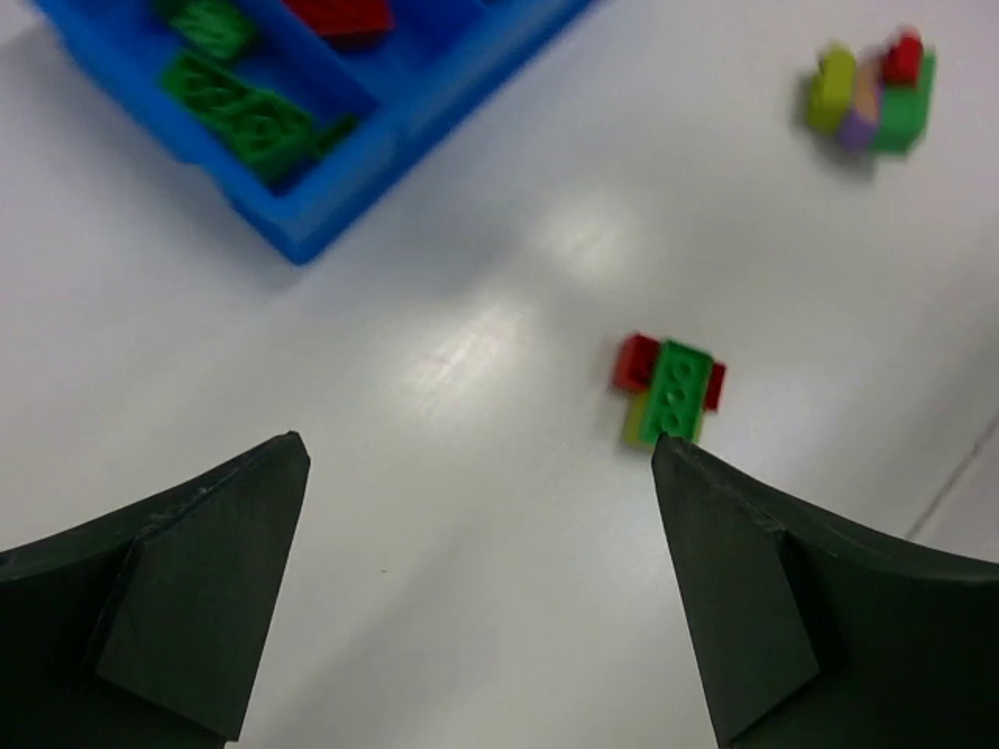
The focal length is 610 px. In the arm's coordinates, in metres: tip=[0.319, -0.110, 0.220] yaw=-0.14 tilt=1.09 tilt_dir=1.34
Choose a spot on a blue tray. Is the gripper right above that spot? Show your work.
Blue tray: at (453, 50)
Spot straight below the gripper: (428, 485)
Offset right in the image ≈ 0.002 m
Offset up in the image ≈ 0.209 m
Image right, in the arm's axes = (cos(yaw), sin(yaw)) = (cos(-0.14), sin(-0.14)) = (0.990, -0.140)
Image up, in the arm's axes = (-sin(yaw), cos(yaw)) = (0.140, 0.990)
Move = offset right × image right + offset up × image up = 0.002 × (0.990, -0.140) + 0.209 × (0.140, 0.990) = (0.031, 0.207) m
New position = tip + move = (0.319, -0.110) + (0.031, 0.207) = (0.350, 0.097) m
Length of the move = √(0.031² + 0.207²) = 0.209 m
Lined up (within 0.02 m)? 0.209 ≥ 0.02, so no
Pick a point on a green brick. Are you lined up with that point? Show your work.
Green brick: at (681, 375)
Spot straight below the gripper: (428, 485)
Offset right in the image ≈ 0.147 m
Offset up in the image ≈ 0.063 m
Image right, in the arm's axes = (cos(yaw), sin(yaw)) = (cos(-0.14), sin(-0.14)) = (0.990, -0.140)
Image up, in the arm's axes = (-sin(yaw), cos(yaw)) = (0.140, 0.990)
Move = offset right × image right + offset up × image up = 0.147 × (0.990, -0.140) + 0.063 × (0.140, 0.990) = (0.154, 0.042) m
New position = tip + move = (0.319, -0.110) + (0.154, 0.042) = (0.473, -0.068) m
Length of the move = √(0.154² + 0.042²) = 0.160 m
Lined up (within 0.02 m)? 0.160 ≥ 0.02, so no
